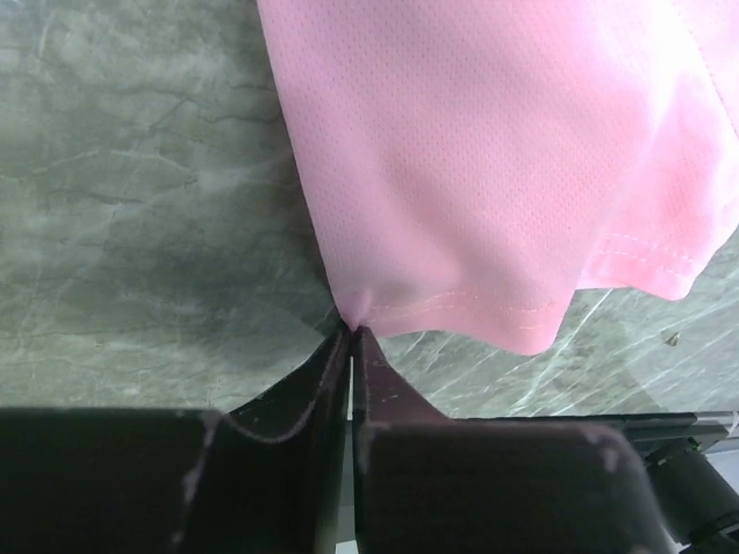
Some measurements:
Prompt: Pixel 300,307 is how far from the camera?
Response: 5.4 in

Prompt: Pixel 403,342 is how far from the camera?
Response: 6.5 in

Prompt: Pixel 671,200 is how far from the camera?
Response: 5.7 in

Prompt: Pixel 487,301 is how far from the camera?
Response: 5.9 in

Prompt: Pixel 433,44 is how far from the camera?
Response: 3.6 in

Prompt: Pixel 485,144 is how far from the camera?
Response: 4.3 in

